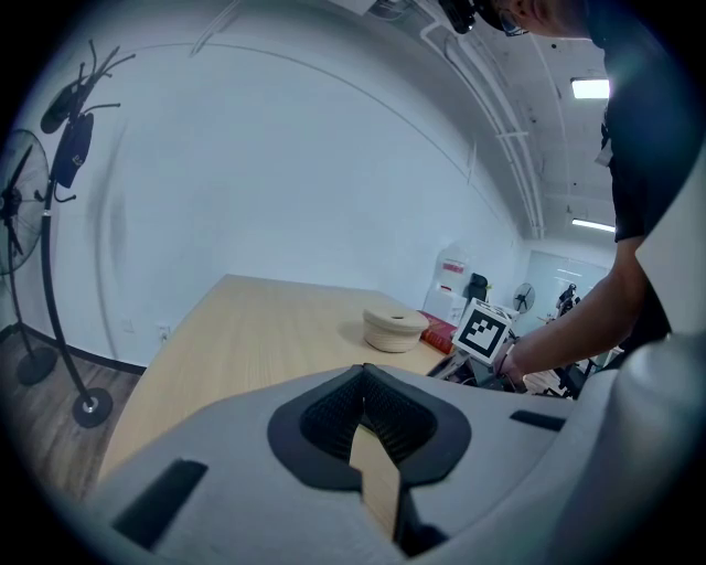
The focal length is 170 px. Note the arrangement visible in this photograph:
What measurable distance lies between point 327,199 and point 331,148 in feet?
1.055

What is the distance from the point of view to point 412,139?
106.8cm

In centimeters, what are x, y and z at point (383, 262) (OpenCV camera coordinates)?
(18.8, -15.7, 122.6)

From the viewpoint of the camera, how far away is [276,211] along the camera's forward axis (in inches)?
31.27

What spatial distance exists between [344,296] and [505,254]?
359.3 cm

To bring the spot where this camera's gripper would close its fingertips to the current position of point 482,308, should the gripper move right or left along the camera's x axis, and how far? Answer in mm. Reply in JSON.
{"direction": "right", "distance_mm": 169}

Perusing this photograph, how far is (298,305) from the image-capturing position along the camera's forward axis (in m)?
0.615

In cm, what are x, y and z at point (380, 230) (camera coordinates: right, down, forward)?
(15.5, -37.5, 114.0)

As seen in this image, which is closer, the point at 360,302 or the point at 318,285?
the point at 360,302

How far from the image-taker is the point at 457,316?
1478 mm

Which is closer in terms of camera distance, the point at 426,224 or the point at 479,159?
the point at 426,224

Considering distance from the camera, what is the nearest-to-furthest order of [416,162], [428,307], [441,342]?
[441,342] → [416,162] → [428,307]

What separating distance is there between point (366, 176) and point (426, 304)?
4.160 ft

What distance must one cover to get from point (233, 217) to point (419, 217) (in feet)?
4.312

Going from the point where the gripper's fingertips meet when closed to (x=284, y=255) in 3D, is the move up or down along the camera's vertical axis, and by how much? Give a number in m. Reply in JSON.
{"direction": "up", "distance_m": 0.208}

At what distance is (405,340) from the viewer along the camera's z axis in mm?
440

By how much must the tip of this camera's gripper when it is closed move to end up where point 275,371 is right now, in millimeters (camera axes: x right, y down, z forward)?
(-162, 111, 161)

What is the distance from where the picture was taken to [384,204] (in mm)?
1106

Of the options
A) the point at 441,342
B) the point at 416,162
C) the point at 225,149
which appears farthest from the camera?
the point at 416,162

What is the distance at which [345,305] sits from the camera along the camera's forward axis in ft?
2.466

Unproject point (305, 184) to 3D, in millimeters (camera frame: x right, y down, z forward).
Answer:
(-295, -548, 827)

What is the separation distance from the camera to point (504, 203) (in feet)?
7.437

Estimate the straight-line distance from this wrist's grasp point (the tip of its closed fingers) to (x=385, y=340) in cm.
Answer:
33.2

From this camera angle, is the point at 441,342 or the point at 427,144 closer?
the point at 441,342

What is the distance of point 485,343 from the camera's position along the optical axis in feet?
0.625

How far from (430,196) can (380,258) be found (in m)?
0.765

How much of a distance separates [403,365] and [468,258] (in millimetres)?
1443
